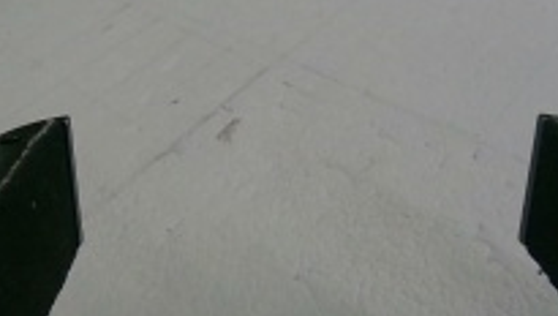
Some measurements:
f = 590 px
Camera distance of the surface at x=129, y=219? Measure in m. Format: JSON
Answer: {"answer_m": 0.166}
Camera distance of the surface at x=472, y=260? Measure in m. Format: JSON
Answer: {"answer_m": 0.149}
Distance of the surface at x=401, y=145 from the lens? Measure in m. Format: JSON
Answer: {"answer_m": 0.177}
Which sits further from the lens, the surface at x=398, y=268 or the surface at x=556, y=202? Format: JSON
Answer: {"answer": "surface at x=398, y=268"}
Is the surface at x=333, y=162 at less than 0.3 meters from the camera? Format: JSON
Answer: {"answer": true}
